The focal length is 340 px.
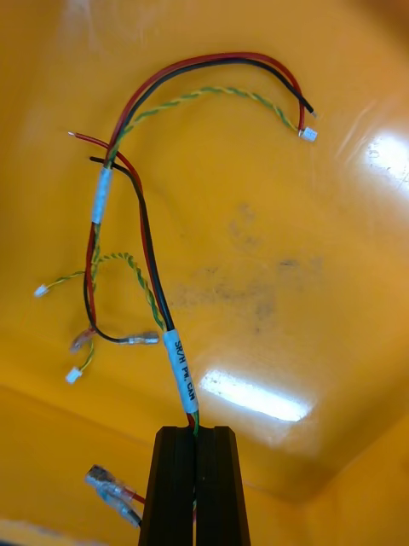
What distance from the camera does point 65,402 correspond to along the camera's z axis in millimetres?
206

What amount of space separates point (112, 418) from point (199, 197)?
5.90 inches

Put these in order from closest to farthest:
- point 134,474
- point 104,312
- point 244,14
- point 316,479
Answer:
1. point 244,14
2. point 104,312
3. point 134,474
4. point 316,479

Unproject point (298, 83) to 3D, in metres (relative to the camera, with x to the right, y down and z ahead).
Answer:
(0.042, -0.078, 0.138)

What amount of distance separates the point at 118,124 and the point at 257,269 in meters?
0.09

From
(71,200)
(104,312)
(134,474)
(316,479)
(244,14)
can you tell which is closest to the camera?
(244,14)

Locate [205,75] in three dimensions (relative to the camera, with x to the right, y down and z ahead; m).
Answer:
(0.004, -0.080, 0.136)

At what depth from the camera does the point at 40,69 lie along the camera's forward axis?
133mm

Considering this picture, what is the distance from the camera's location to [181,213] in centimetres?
15.9

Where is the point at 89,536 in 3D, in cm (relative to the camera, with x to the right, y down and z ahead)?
(-5.5, 13.5, 17.0)

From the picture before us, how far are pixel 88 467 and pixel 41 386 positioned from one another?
0.06 m

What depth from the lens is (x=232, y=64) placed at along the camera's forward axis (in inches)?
5.28

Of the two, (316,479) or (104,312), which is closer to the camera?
(104,312)

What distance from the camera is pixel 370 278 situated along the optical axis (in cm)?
17.6

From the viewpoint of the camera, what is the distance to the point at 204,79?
0.447ft

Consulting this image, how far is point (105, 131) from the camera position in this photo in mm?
143

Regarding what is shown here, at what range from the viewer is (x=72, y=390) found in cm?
20.2

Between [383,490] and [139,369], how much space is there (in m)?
0.17

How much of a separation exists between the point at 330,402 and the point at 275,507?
98 mm

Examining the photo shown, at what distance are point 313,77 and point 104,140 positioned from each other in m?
0.09

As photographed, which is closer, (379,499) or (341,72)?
(341,72)

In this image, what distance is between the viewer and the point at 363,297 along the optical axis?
18.1 centimetres

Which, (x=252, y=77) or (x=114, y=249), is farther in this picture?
(x=114, y=249)
